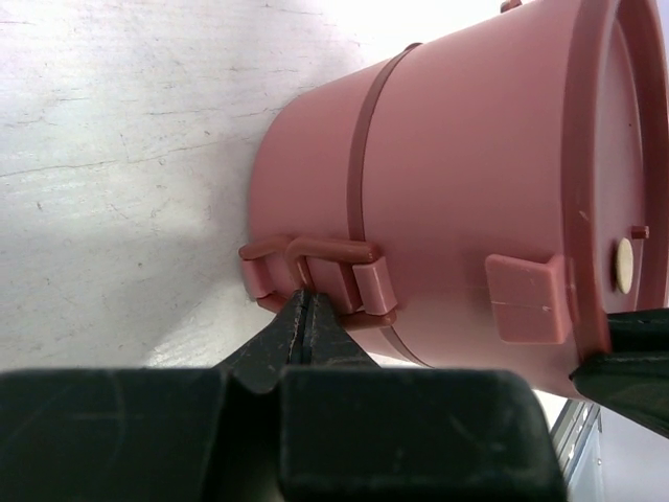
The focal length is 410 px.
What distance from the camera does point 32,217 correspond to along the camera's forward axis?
0.430ft

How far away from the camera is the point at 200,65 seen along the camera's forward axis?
0.172m

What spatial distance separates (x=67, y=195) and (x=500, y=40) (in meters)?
0.144

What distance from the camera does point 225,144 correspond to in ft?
0.592

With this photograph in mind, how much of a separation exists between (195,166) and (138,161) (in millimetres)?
23

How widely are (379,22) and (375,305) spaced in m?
0.206

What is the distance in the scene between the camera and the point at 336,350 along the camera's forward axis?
0.294 feet

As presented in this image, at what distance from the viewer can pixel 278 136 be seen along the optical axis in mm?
176

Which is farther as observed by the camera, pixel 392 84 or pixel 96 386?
pixel 392 84

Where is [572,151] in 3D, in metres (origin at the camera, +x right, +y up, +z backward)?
(0.057, 0.024, -0.094)

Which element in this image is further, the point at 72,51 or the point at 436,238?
the point at 72,51

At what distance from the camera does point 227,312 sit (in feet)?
0.596

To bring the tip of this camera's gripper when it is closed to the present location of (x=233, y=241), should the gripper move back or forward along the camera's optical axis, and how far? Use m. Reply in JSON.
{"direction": "forward", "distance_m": 0.034}

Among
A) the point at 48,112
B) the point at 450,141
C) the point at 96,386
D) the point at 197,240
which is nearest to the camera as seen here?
the point at 96,386

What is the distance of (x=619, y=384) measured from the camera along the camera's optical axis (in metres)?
0.098

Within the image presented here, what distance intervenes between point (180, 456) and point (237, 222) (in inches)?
6.28

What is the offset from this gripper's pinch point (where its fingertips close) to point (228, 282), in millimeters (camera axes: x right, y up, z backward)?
(-38, 4, -33)

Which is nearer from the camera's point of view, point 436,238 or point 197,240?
point 436,238

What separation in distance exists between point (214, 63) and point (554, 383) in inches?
6.89

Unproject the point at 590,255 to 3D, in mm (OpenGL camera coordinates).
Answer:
(61, 0, -95)

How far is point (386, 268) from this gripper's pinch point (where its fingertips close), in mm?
33

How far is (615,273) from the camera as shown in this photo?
137 mm

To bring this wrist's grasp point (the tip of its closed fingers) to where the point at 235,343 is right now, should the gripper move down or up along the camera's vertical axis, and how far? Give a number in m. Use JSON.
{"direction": "down", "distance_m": 0.023}

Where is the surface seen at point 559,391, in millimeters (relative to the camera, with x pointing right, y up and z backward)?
(67, -39, -117)

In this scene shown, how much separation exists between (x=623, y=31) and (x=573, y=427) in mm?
575

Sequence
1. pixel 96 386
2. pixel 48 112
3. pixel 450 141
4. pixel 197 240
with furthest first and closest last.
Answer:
1. pixel 197 240
2. pixel 48 112
3. pixel 450 141
4. pixel 96 386

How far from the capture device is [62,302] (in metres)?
0.137
